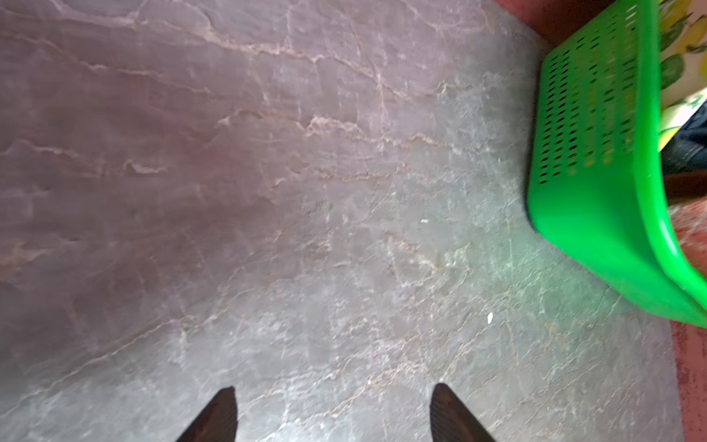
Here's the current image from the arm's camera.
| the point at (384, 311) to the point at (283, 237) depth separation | 3.2 centimetres. |
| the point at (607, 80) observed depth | 26.8 centimetres. |
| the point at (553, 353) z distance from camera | 29.8 centimetres. |
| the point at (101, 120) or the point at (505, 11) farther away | The point at (505, 11). |
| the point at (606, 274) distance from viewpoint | 30.6 centimetres. |
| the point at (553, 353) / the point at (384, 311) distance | 21.1 centimetres. |
